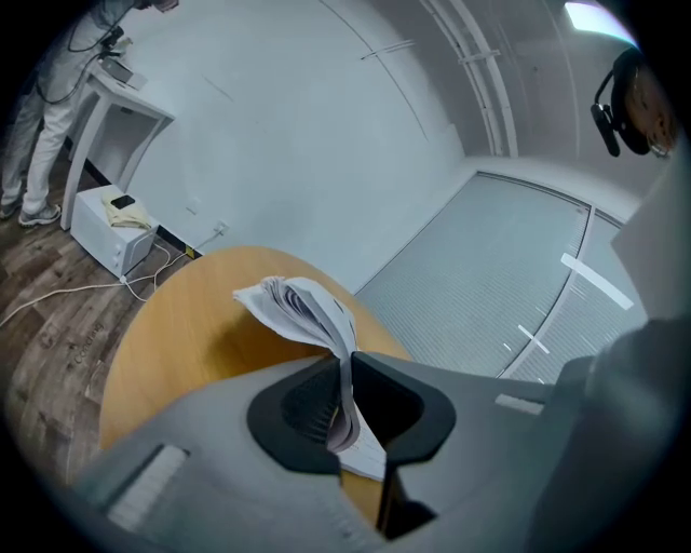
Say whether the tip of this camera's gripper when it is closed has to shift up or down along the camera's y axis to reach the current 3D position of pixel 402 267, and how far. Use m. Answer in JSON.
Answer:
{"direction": "up", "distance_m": 0.115}

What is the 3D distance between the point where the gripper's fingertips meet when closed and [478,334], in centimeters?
94.3

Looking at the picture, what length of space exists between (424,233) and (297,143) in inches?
46.75

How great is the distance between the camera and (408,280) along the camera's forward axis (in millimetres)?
1145

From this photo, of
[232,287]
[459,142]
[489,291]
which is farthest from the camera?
[459,142]

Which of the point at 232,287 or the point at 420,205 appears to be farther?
the point at 420,205

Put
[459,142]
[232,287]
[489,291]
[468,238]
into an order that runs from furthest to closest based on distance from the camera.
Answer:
[459,142] > [468,238] > [489,291] > [232,287]

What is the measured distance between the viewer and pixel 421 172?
1.316 meters

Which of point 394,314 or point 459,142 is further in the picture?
point 459,142

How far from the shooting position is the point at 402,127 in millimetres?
1054

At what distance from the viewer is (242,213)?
3.303ft

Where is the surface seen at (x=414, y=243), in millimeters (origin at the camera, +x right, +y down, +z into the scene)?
(586, -263, 1285)

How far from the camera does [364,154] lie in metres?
1.090

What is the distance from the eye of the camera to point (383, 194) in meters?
1.310

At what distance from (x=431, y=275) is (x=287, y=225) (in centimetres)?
110.3

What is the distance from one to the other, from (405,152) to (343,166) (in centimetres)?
60.0

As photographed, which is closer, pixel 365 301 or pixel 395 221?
pixel 365 301

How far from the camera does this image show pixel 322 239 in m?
1.320

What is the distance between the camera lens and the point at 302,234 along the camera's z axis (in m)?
1.247

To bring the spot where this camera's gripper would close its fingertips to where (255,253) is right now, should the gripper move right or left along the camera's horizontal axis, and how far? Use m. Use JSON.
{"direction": "left", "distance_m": 0.207}

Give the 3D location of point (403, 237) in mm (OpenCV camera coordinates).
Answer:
(523, -335, 1366)

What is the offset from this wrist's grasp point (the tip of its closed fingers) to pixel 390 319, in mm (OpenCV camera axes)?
(312, 250, 966)

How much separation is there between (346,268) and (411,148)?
126.4cm

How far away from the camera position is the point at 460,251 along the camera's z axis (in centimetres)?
98.9

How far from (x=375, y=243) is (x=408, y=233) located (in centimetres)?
32.5

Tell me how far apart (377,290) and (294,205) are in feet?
2.962

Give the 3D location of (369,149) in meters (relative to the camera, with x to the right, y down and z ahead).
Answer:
(0.204, -0.980, 1.082)
